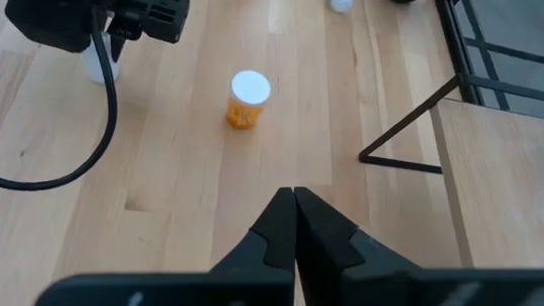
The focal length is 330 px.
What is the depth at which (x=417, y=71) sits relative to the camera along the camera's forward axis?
1.783ft

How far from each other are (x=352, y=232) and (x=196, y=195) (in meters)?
0.31

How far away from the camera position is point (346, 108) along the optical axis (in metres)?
0.47

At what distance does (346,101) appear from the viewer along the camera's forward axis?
478 mm

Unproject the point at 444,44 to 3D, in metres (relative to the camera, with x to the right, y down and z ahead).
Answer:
(0.315, -0.198, 0.593)

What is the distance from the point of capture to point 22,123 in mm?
347

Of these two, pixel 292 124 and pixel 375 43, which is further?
pixel 375 43

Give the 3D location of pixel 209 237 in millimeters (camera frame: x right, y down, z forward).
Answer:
(-67, 90, 349)

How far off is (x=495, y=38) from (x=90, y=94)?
262.5cm

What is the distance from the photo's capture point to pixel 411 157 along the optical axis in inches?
18.24

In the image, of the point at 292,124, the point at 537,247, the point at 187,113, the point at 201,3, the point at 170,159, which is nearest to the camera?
the point at 537,247

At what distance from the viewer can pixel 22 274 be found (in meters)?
0.29

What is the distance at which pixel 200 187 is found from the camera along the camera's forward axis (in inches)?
14.50

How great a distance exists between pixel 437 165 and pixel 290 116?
22.4 cm

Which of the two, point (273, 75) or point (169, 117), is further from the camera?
point (273, 75)

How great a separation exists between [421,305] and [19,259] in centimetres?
36.8

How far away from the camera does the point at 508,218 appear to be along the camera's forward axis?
27.3cm

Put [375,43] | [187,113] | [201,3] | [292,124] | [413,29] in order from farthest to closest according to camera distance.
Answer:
[413,29] → [375,43] → [201,3] → [292,124] → [187,113]

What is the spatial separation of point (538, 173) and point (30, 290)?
476mm

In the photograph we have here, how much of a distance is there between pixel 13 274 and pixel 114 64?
249mm

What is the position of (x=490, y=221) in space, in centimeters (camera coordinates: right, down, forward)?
(17.7, 5.6, 26.7)

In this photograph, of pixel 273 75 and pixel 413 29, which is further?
pixel 413 29

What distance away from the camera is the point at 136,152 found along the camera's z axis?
366 mm
